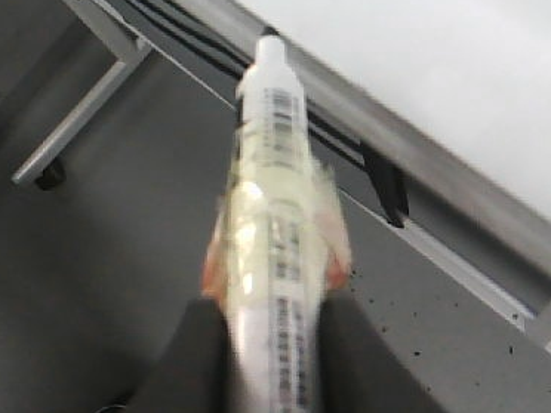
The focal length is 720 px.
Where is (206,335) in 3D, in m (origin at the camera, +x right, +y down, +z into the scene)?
(-0.009, 0.017, 0.100)

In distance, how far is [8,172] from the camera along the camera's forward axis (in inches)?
51.61

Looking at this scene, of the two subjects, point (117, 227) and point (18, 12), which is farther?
point (117, 227)

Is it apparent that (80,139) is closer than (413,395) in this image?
No

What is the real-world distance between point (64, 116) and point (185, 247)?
1.099 feet

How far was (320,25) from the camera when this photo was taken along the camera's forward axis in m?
0.291

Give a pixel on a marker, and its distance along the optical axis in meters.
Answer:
[276, 187], 0.119 meters

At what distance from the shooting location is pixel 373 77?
0.288 m

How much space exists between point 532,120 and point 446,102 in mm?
34

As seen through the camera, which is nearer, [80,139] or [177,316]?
[177,316]

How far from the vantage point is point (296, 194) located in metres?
0.119

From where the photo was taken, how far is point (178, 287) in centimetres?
118.5

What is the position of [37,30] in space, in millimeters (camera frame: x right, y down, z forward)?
(-385, -285, 1161)

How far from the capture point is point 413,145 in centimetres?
28.9

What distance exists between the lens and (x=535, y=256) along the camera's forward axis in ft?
0.891

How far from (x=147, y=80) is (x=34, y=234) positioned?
0.334m

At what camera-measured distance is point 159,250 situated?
3.971 ft

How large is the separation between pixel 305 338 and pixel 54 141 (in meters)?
1.219
